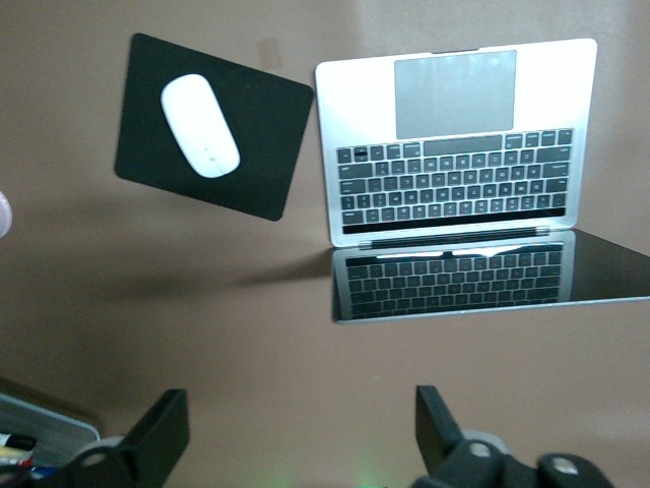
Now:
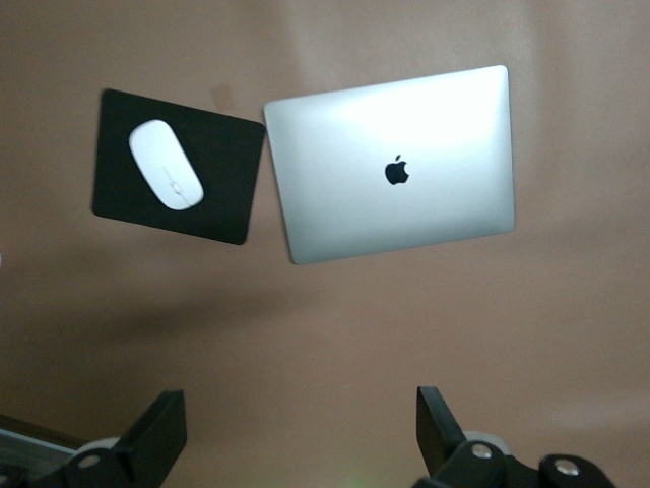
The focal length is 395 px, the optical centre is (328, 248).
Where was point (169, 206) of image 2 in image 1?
[200, 173]
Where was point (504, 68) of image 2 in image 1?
[593, 42]
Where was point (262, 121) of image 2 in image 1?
[312, 84]
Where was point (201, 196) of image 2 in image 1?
[237, 164]
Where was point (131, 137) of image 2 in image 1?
[164, 92]
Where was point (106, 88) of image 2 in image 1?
[137, 33]
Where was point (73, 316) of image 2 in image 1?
[88, 285]
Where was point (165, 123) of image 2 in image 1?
[203, 78]
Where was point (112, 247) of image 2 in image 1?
[134, 214]
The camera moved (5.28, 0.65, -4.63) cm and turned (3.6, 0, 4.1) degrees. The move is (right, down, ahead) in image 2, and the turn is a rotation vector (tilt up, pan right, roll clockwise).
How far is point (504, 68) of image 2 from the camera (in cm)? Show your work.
In image 1: (593, 42)
Lens distortion: small
With the camera's turn undone = (593, 42) rotated by (-3.6, 0, -4.1) degrees = (571, 55)
Parallax in x = 571 - 504 = 67 px
Pixels from centre = 571 - 328 = 243 px
Depth = (focal length * move right - pixels from centre * move ahead) / parallax = (395 * 5.28 - 243 * (-4.63)) / 67 = (2085.6 - (-1125.09)) / 67 = 3210.69 / 67 = 47.9 cm
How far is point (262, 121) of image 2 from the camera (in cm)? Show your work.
In image 1: (312, 84)
Lens distortion: small
With the camera's turn undone = (312, 84) rotated by (-3.6, 0, -4.1) degrees = (302, 114)
Parallax in x = 302 - 262 = 40 px
Pixels from centre = 302 - 328 = -26 px
Depth = (focal length * move right - pixels from centre * move ahead) / parallax = (395 * 5.28 - (-26) * (-4.63)) / 40 = (2085.6 - 120.38) / 40 = 1965.22 / 40 = 49.1 cm
